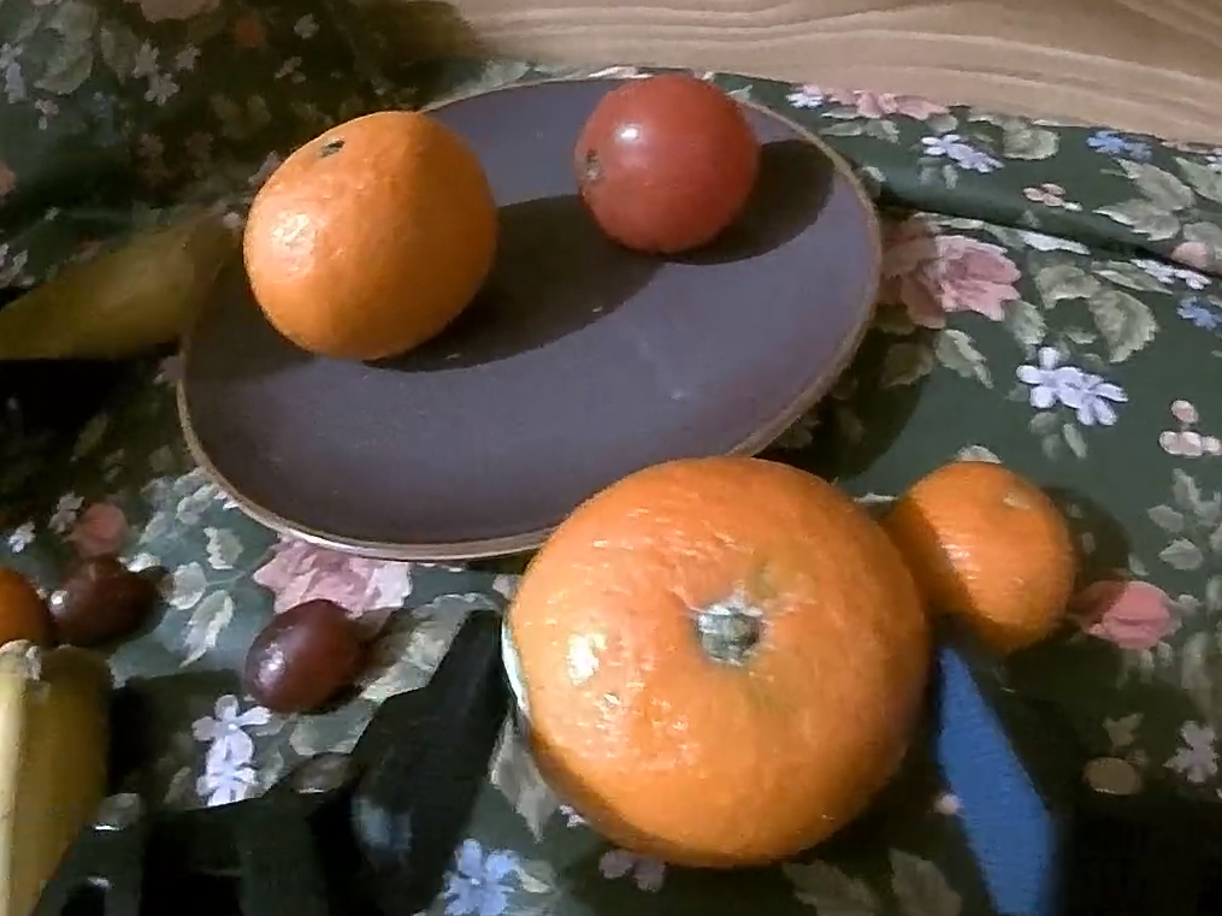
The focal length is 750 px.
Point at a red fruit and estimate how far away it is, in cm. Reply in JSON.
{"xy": [667, 161], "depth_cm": 17.3}
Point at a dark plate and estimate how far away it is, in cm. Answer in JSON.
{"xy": [541, 418], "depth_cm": 16.6}
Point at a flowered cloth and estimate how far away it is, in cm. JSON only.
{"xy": [1215, 490], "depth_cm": 15.4}
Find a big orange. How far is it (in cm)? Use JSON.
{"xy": [721, 659], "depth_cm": 8.8}
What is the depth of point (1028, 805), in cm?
6.9
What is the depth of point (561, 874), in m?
0.11
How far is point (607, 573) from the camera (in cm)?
9.5
